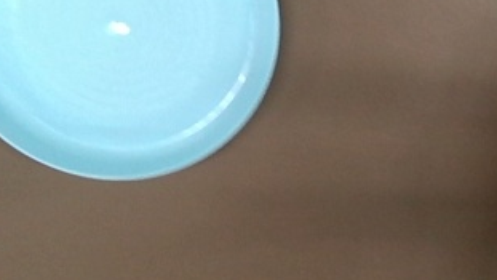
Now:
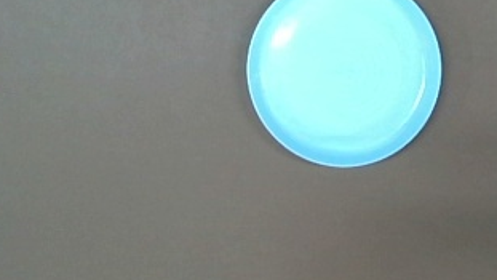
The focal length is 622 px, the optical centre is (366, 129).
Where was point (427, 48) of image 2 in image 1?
[259, 1]
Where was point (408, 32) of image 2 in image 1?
out of view
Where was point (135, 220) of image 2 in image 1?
out of view
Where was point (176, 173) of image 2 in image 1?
out of view
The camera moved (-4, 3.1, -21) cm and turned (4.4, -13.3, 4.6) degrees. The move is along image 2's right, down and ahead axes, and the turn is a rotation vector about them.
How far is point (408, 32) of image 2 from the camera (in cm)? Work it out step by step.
Match in image 1: out of view, so can't triangulate
Estimated depth ≈ 60.1 cm
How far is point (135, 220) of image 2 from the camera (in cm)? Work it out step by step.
Match in image 1: out of view, so can't triangulate
Estimated depth ≈ 61.9 cm
